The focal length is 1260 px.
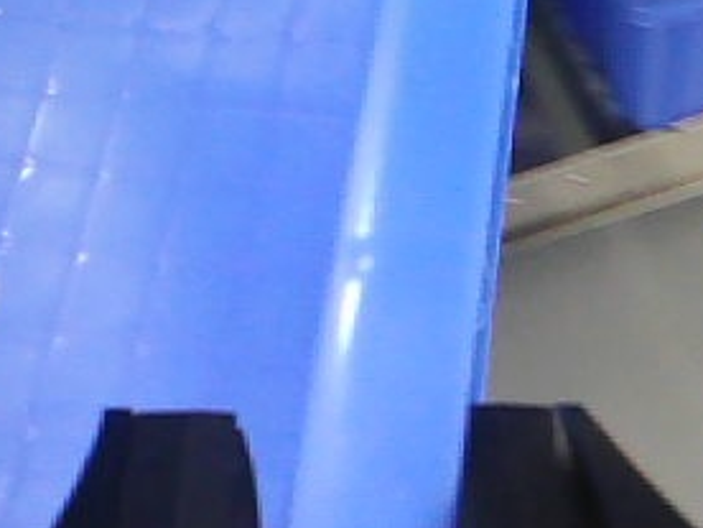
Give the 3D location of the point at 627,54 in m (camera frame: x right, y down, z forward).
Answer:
(0.240, -0.181, 1.084)

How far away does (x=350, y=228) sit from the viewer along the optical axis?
0.506ft

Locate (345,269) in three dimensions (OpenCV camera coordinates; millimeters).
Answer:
(-1, 1, 147)

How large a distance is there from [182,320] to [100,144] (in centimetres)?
5.4

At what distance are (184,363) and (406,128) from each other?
5.50 inches

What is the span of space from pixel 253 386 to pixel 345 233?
0.500 ft

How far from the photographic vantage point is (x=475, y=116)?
155 millimetres

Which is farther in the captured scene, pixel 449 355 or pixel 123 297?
pixel 123 297

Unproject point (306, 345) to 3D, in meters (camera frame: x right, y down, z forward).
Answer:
(-0.011, 0.020, 0.320)

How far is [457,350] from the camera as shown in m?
0.125

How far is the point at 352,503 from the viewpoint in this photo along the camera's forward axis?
0.114 meters

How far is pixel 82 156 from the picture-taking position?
312 mm

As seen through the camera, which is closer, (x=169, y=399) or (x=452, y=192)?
(x=452, y=192)

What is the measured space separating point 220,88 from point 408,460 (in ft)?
0.731

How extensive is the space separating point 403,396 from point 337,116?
0.226m

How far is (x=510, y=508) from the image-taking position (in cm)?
10.3

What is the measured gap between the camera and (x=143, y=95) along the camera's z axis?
1.045ft

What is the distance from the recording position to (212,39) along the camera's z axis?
1.068 feet

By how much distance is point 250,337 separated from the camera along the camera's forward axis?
29.9cm

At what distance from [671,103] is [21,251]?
929 mm
